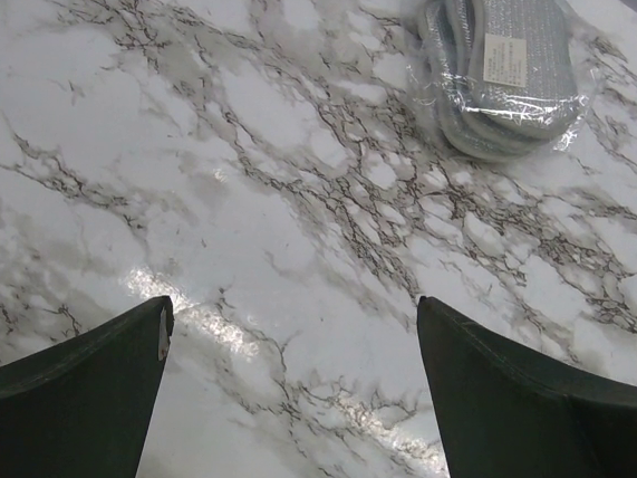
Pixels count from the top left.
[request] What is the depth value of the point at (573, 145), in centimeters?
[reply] About 38.7 centimeters.
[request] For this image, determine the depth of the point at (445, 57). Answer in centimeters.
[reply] About 32.6 centimeters.
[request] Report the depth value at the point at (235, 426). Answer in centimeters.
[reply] About 25.3 centimeters.
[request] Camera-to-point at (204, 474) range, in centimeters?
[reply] About 24.1 centimeters.
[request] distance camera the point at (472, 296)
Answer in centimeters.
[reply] About 31.6 centimeters.
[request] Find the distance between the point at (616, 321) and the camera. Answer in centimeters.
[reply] About 33.9 centimeters.
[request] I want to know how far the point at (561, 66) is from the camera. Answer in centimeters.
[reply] About 32.8 centimeters.
